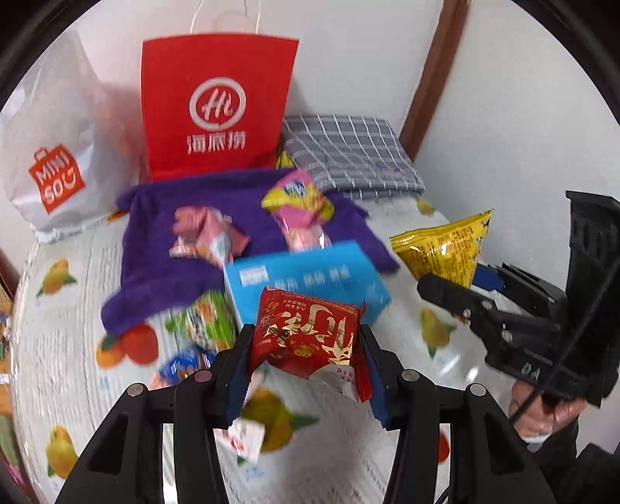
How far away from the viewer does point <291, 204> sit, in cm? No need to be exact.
32 cm

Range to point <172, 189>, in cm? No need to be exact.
32 cm

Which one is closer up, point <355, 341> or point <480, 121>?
point <355, 341>

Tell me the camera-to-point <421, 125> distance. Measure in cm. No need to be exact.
57 cm

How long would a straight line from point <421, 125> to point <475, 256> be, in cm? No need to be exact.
68 cm

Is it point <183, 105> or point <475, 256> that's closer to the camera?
point <475, 256>

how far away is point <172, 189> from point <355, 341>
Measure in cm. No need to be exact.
36 cm

